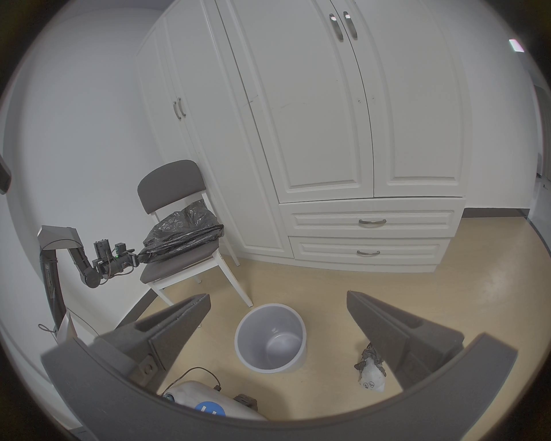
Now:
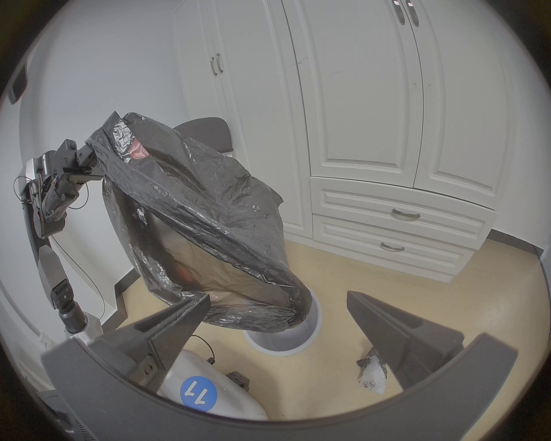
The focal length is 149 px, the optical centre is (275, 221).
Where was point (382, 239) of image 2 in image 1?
[356, 248]
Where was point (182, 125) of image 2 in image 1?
[156, 171]
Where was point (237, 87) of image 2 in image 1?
[200, 129]
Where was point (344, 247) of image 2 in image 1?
[324, 261]
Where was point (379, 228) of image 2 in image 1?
[352, 238]
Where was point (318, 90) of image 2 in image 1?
[271, 125]
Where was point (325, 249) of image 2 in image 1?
[308, 265]
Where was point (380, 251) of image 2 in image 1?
[358, 258]
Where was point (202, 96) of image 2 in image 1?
[171, 139]
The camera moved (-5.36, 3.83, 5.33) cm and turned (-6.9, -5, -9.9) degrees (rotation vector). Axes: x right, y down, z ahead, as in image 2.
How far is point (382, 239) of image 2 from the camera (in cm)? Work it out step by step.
In image 1: (356, 248)
Lens distortion: too large to triangulate
Depth by eye: about 57.1 cm
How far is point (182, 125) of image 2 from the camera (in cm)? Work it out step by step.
In image 1: (156, 171)
Lens distortion: too large to triangulate
Depth by eye: about 59.6 cm
